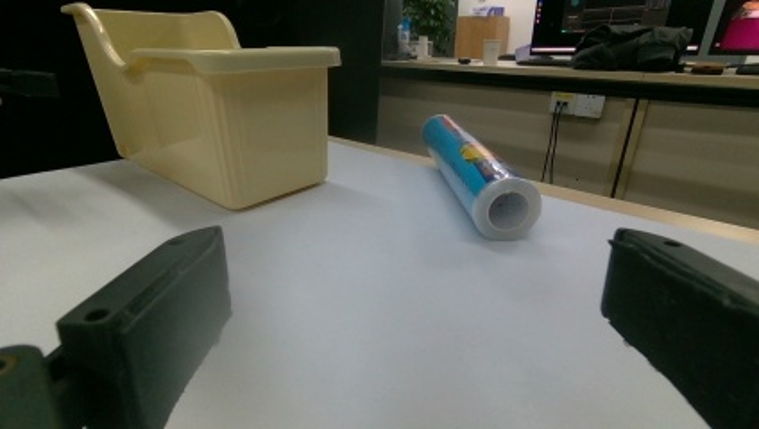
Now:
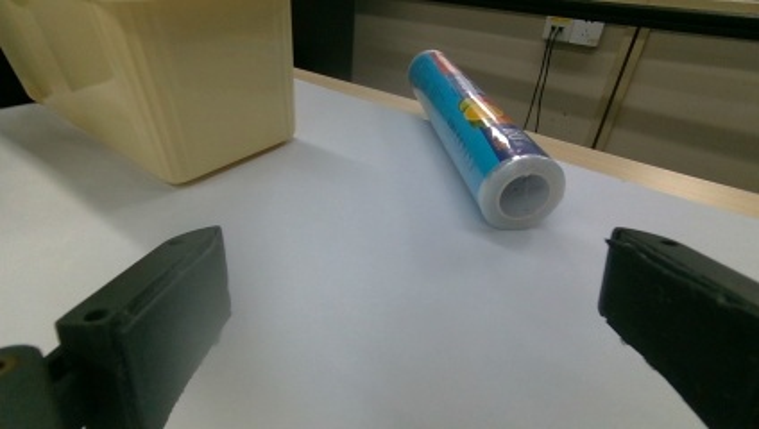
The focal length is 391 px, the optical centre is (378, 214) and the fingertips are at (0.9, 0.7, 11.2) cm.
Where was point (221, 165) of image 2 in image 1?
[269, 196]
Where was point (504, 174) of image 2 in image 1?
[490, 192]
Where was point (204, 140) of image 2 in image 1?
[258, 175]
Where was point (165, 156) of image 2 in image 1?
[229, 186]
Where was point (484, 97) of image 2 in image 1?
[480, 143]
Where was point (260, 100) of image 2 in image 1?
[302, 148]
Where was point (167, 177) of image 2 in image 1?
[227, 204]
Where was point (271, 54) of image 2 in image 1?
[312, 113]
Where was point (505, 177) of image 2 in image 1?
[491, 194]
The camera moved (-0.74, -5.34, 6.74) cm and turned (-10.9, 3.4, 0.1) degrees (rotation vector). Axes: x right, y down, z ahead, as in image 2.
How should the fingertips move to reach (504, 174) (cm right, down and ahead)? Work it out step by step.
In image 1: (490, 192)
Lens distortion: small
Without the rotation = (490, 192) rotated by (10.9, -3.4, -0.1) degrees = (468, 116)
Parallax in y = 116 − 174 = -58 px
Pixels from centre = 116 − 214 = -98 px
Depth = (focal length × move down − pixels from centre × move ahead) ÷ parallax = (391 × (-5.34) − (-98) × 6.74) ÷ (-58) = (-2087.94 − (-660.52)) ÷ (-58) = -1427.42 ÷ (-58) = 24.6 cm
Right of the camera = (x − centre x) × depth ÷ focal length = (504 − 378) × 24.6 ÷ 391 = 7.9 cm
Down from the camera = (y − centre y) × depth ÷ focal length = (174 − 214) × 24.6 ÷ 391 = -2.5 cm
From the fingertips = (right, down, depth) − fingertips = (7.9, -2.5, 24.6) − (0.9, 0.7, 11.2) = (7.0, -3.2, 13.4) cm
Between the fingers? no
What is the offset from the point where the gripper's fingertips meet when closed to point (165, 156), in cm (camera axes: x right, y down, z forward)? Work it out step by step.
In image 1: (229, 186)
Lens distortion: small
Without the rotation = (229, 186) rotated by (10.9, -3.4, -0.1) degrees = (196, 108)
Parallax in y = 108 − 156 = -48 px
Pixels from centre = 108 − 214 = -106 px
Depth = (focal length × move down − pixels from centre × move ahead) ÷ parallax = (391 × (-5.34) − (-106) × 6.74) ÷ (-48) = (-2087.94 − (-714.44)) ÷ (-48) = -1373.5 ÷ (-48) = 28.6 cm
Right of the camera ≈ -15.8 cm
Down from the camera ≈ -4.3 cm
From the fingertips = (right, down, depth) − fingertips = (-15.8, -4.3, 28.6) − (0.9, 0.7, 11.2) = (-16.7, -5.0, 17.4) cm
Between the fingers? no
